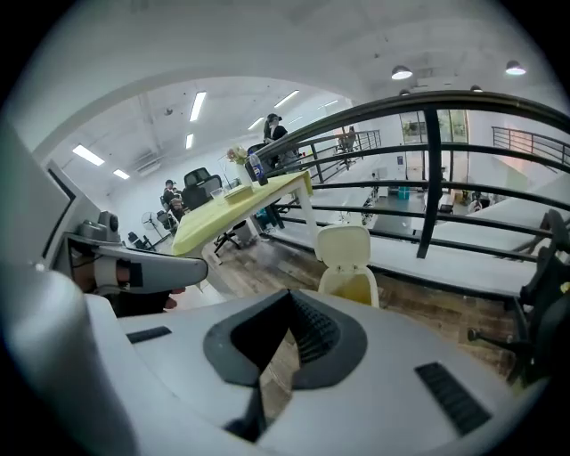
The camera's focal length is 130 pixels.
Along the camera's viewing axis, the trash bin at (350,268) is 52.4 centimetres out.
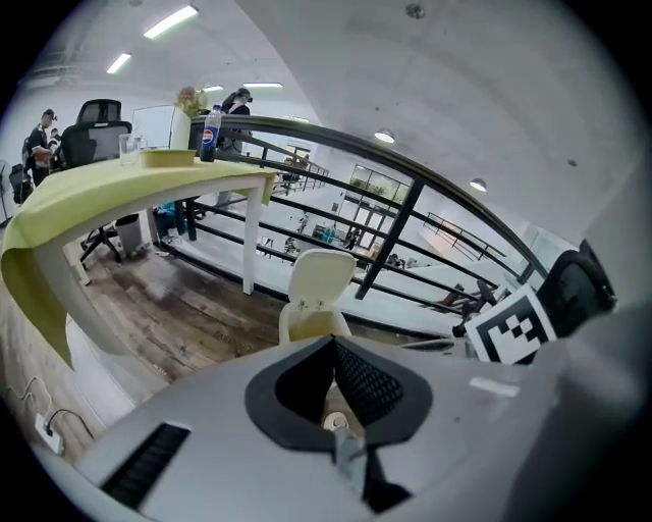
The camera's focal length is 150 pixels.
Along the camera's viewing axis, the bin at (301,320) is 57.6 centimetres out.
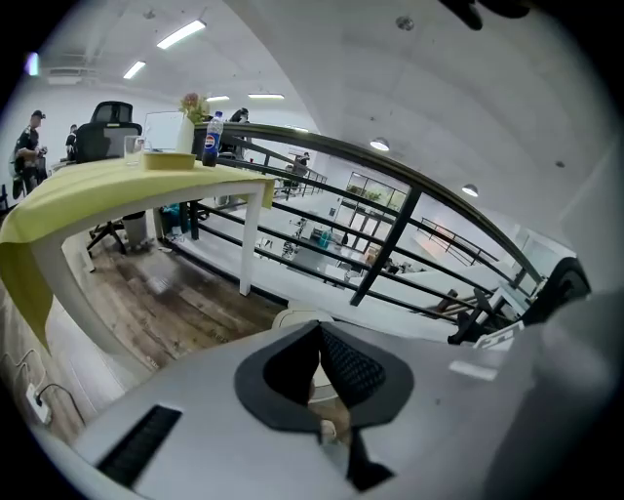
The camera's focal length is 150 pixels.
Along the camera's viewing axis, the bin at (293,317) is 46.2 centimetres out.
